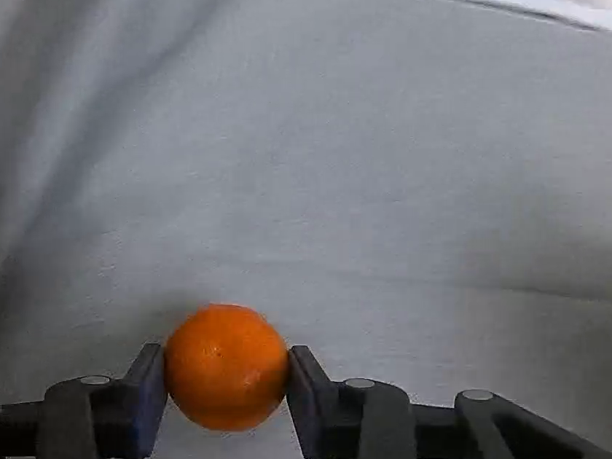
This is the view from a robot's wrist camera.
how wide would u say the small orange is
A: 0.061 m
B: 0.109 m
C: 0.034 m
Answer:
C
I'm wondering how far the grey cloth near (318, 147) is from the small orange near (226, 366).
A: 0.204 m
B: 0.145 m
Answer:
B
Looking at this photo, is the small orange or the grey cloth farther from where the picture was taken?
A: the small orange
B: the grey cloth
Answer:
B
